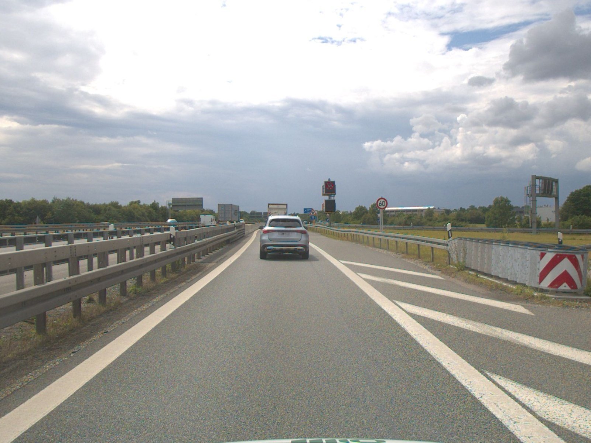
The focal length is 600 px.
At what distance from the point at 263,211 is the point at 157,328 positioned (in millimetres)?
58123

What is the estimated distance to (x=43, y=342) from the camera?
7.59m

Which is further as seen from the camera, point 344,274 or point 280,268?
point 280,268

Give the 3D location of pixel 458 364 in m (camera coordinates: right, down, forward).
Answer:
(1.75, 1.47, 6.38)

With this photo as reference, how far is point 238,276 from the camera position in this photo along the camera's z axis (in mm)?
16269

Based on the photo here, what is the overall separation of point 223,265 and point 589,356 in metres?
14.3

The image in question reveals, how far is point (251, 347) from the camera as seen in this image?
23.6 ft

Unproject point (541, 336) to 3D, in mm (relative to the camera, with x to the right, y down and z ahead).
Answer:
(3293, 1474, 7940)

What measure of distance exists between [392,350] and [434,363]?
0.76 m

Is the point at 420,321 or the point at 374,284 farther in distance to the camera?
the point at 374,284

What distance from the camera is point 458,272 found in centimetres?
1730

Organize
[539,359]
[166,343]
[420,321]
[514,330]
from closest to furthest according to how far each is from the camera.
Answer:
[539,359] → [166,343] → [514,330] → [420,321]

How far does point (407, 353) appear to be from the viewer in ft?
22.5

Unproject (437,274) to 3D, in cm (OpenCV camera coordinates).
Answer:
(411, 147, 1715)

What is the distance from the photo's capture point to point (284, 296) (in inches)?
472

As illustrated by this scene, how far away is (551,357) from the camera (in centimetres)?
671

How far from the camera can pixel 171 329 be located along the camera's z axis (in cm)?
836

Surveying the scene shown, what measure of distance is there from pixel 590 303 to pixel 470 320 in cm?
376

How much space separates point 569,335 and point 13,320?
6897 millimetres

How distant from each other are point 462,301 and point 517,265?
304cm

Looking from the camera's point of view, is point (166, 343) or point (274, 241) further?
point (274, 241)

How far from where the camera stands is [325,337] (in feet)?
25.5

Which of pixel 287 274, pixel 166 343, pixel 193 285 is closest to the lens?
pixel 166 343
